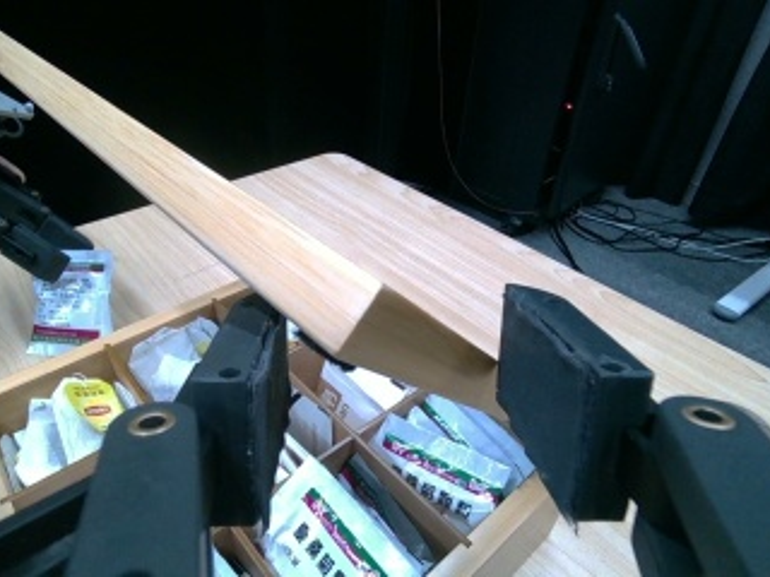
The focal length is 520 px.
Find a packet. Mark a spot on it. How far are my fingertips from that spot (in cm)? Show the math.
Where the fingertips would meet: at (391, 328), depth ~ 11.2 cm
Packet: at (73, 299), depth ~ 40.0 cm
Ahead = object depth - fingertip depth = 40.0 - 11.2 = 28.8 cm
Right of the fingertips ~ -22.1 cm
Down from the fingertips ~ -0.1 cm
Distance = sqrt(ahead**2 + right**2 + down**2) = sqrt(28.8**2 + (-22.1)**2 + (-0.1)**2) = 36.3 cm
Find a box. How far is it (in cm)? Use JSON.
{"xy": [487, 551], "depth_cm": 20.7}
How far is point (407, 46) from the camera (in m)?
1.578
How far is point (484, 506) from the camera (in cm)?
22.4
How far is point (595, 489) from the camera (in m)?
0.074
